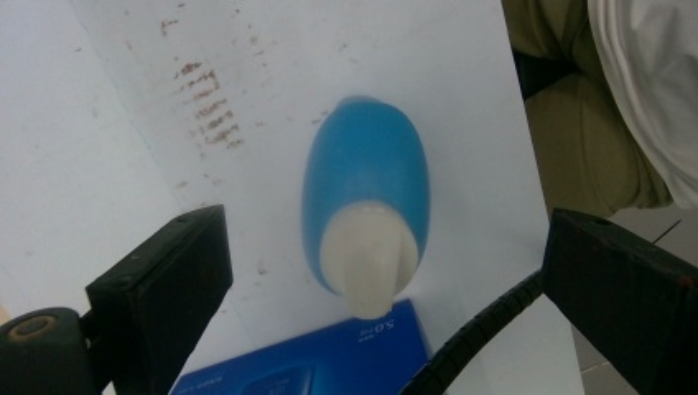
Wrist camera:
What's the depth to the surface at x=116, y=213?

about 31.0 centimetres

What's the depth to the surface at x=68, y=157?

about 29.6 centimetres

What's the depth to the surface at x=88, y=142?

about 29.3 centimetres

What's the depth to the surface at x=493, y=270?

about 33.0 centimetres

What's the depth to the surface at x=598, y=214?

about 44.2 centimetres

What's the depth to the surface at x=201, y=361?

about 35.4 centimetres

